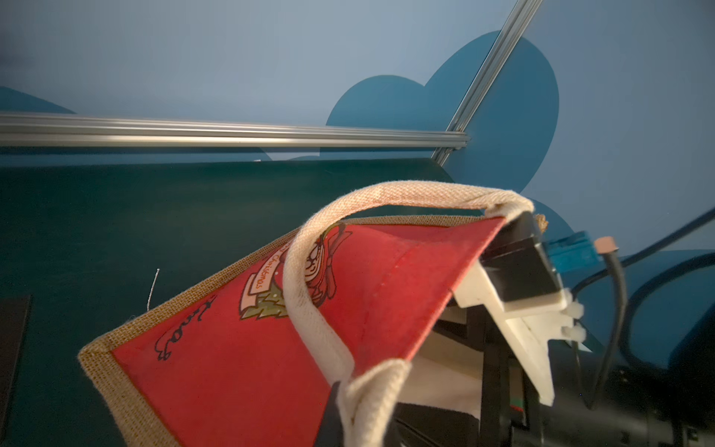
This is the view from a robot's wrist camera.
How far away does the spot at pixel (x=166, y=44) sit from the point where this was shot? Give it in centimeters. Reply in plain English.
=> The depth of the spot at pixel (x=166, y=44) is 36.6 centimeters.
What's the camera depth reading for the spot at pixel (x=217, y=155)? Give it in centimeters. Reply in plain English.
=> The picture puts the spot at pixel (x=217, y=155) at a depth of 49.6 centimeters.
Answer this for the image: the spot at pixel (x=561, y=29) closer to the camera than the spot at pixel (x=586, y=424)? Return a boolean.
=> false
